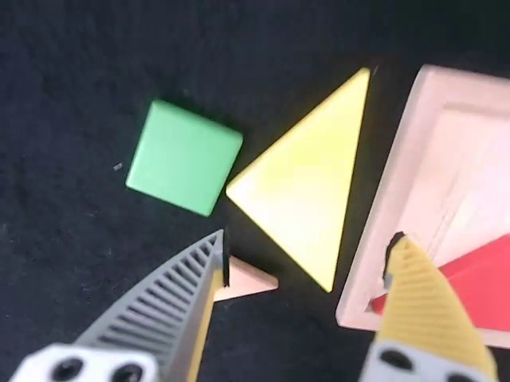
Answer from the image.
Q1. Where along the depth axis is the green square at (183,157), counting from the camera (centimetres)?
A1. 13.6

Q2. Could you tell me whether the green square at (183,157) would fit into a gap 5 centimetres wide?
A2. Yes

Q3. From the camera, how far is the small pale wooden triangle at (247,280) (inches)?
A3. 6.4

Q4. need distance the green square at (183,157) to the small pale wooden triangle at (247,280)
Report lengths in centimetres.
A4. 6.5

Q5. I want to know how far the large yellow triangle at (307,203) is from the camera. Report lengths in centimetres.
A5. 14.9

